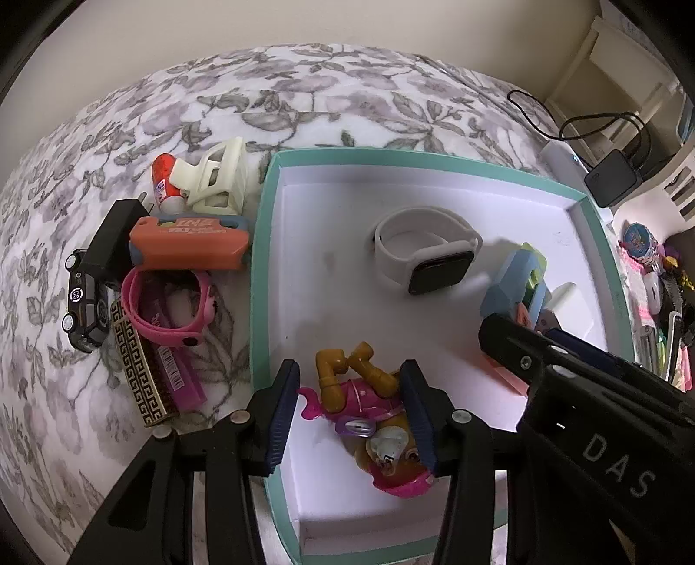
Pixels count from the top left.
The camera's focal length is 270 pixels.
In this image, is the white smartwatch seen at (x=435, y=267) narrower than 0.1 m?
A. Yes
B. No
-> A
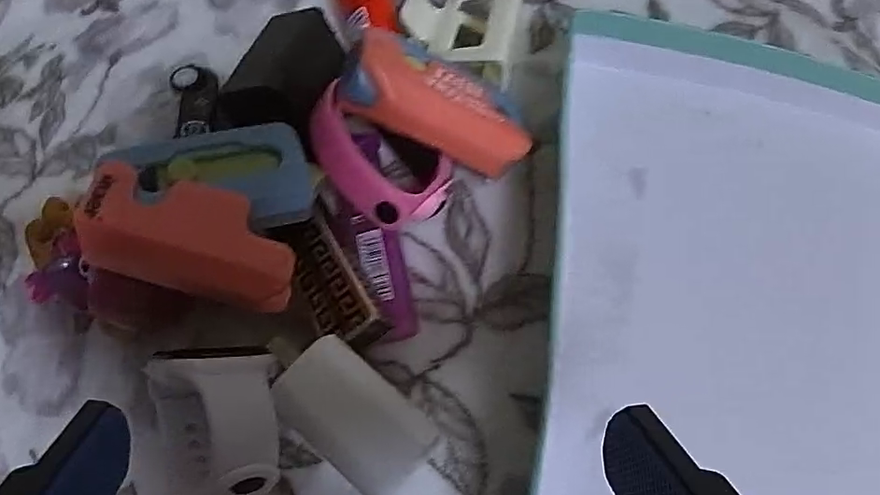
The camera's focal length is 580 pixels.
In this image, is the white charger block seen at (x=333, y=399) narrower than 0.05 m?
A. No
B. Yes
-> B
